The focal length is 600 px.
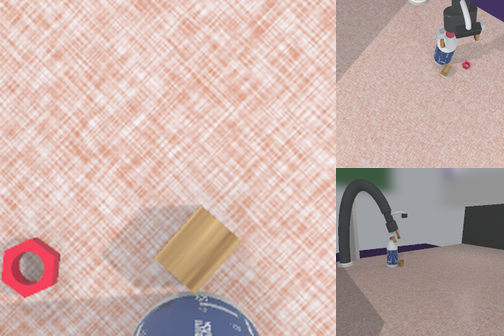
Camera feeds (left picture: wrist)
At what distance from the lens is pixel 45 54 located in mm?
312

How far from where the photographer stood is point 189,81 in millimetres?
307

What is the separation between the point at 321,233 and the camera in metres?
0.300

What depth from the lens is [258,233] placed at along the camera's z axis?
30.2 cm

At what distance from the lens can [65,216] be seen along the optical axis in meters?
0.307

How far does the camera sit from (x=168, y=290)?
0.302 meters

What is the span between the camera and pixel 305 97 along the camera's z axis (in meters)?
0.304

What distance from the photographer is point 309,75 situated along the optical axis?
305 mm
